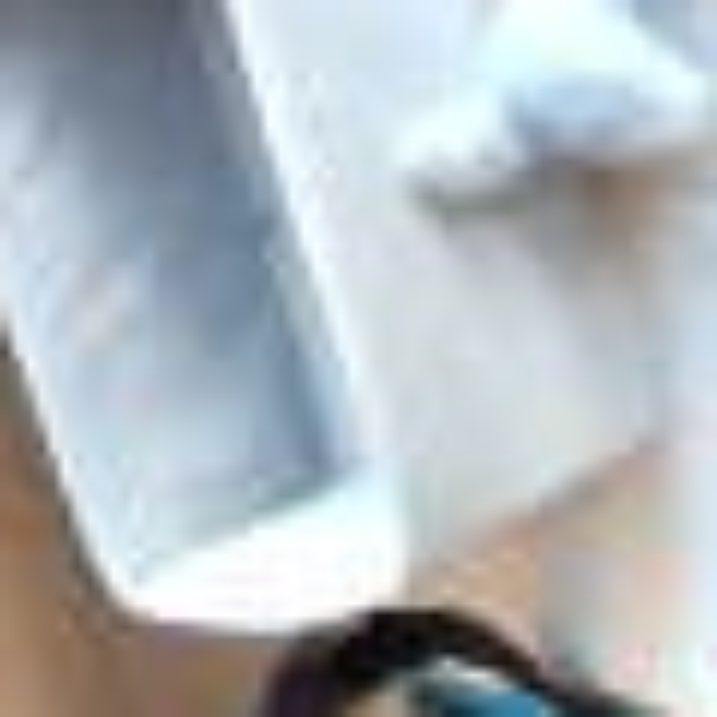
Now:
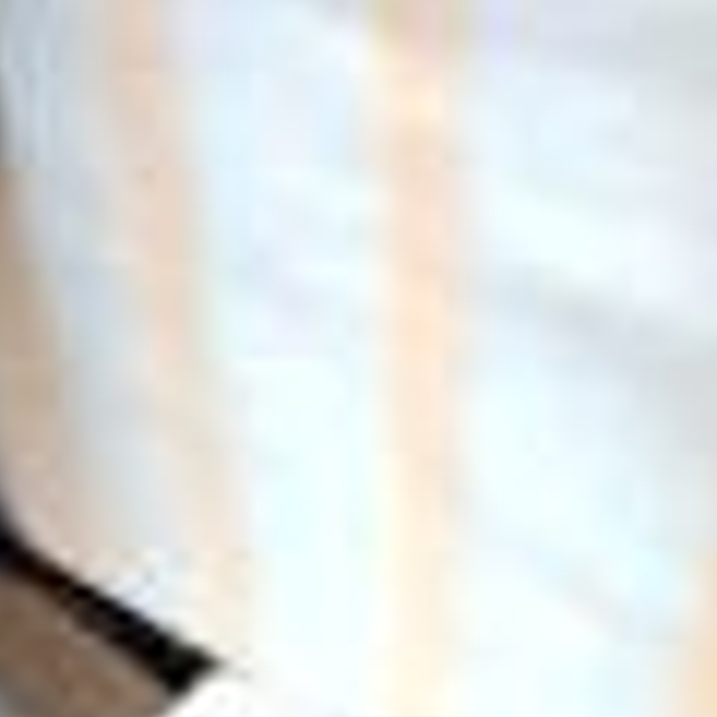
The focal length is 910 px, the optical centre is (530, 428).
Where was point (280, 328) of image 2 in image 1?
out of view
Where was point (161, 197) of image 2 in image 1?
out of view
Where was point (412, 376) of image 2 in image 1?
out of view
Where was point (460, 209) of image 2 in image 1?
out of view
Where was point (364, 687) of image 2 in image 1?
out of view
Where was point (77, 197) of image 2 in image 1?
out of view
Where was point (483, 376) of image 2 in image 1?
out of view
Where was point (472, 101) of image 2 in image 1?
out of view
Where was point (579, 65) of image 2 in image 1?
out of view
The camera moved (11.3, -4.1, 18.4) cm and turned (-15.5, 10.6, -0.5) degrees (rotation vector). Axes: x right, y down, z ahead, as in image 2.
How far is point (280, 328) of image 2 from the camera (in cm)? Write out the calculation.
In image 1: out of view, so can't triangulate
Estimated depth ≈ 17.5 cm
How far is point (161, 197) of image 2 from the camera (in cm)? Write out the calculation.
In image 1: out of view, so can't triangulate
Estimated depth ≈ 17.2 cm
